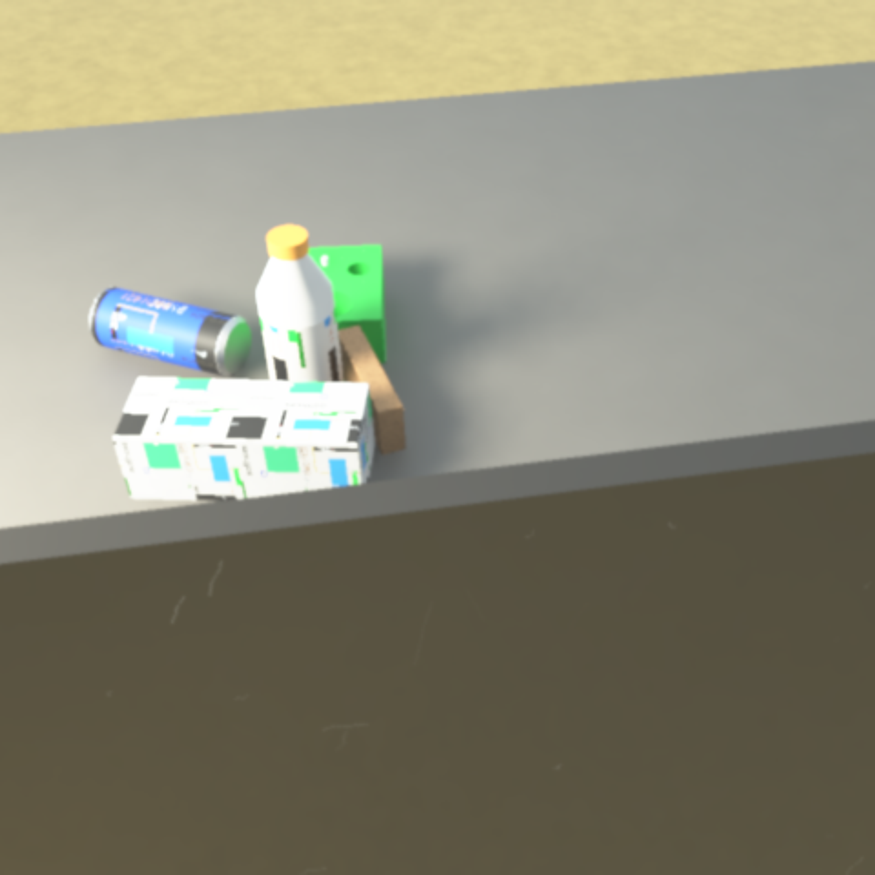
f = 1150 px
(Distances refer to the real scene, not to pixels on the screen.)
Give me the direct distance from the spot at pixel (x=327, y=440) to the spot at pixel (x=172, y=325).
about 22 cm
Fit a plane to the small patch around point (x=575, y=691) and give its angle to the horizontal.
about 90 deg
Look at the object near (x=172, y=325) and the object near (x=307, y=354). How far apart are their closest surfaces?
about 4 cm
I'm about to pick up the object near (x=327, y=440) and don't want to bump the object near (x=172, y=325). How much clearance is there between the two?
about 6 cm
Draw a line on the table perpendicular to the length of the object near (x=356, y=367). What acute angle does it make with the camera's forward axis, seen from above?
about 70 deg
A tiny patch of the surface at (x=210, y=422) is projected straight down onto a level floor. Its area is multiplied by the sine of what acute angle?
about 90 deg
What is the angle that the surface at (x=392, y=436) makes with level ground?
about 90 deg
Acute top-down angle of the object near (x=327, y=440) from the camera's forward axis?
about 83 deg
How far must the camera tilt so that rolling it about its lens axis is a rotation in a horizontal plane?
about 48 deg
